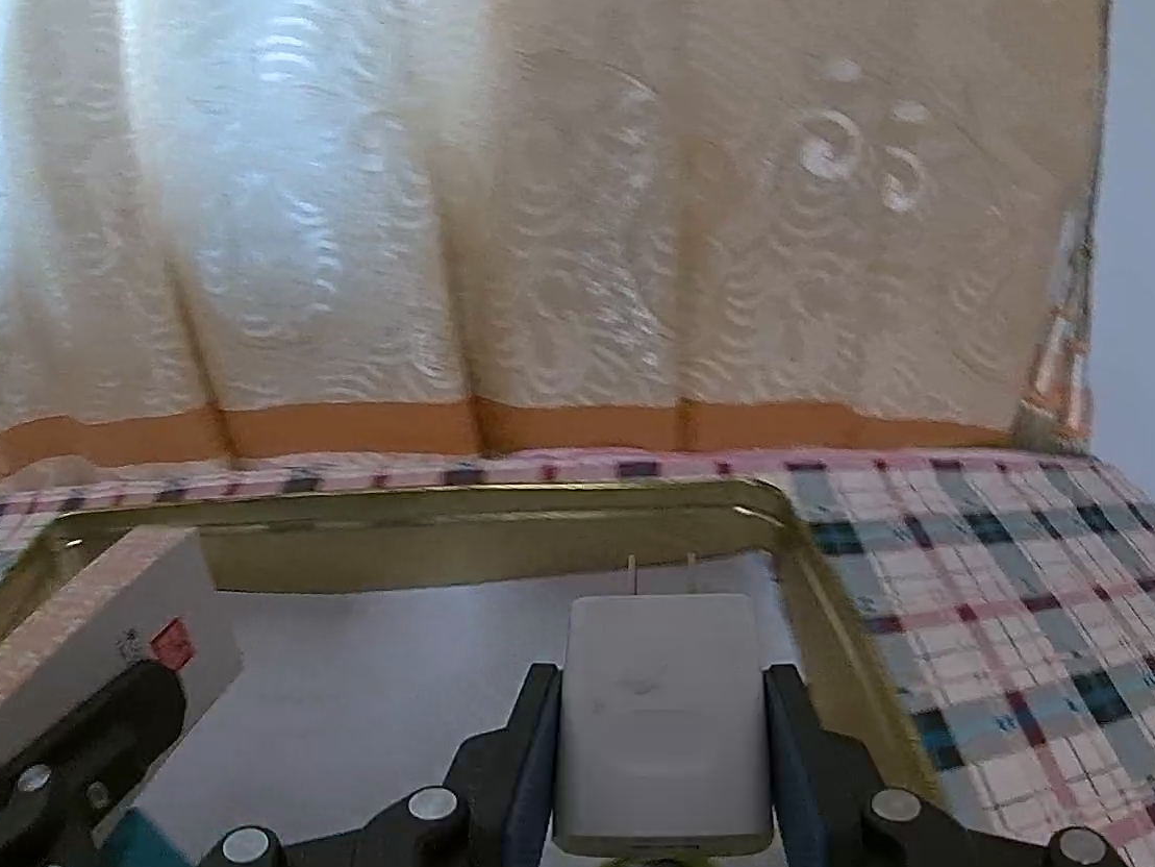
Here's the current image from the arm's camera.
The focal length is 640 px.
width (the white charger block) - 35 mm
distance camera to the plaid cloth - 208 mm
